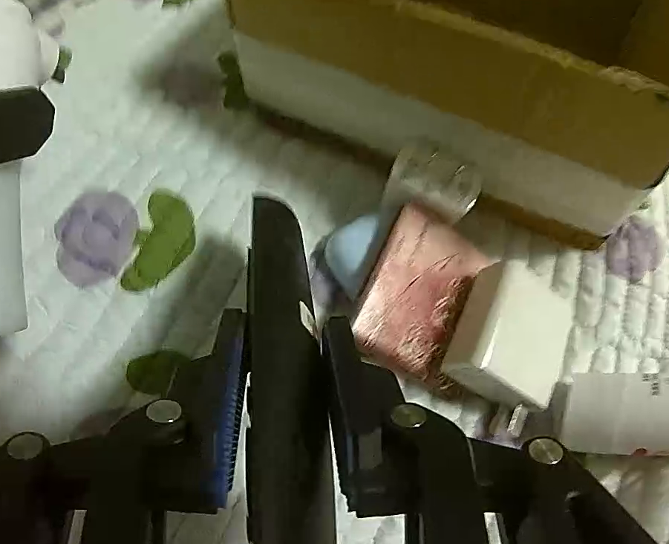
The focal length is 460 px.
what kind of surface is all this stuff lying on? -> a quilted floral cloth
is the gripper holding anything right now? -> yes, it's holding a long black object with a rounded end between its jaws.
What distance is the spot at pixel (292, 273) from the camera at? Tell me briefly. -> 14.0cm, roughly.
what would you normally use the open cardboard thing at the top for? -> storing or packing things
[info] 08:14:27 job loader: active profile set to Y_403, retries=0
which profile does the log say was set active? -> the active profile was set to Y_403.
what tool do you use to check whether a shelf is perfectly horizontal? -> a spirit level
